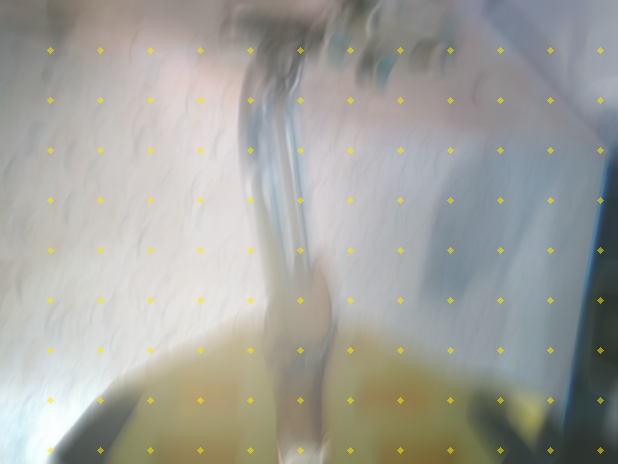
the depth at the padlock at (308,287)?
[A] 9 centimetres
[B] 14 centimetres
A
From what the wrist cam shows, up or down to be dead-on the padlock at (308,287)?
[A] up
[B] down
A
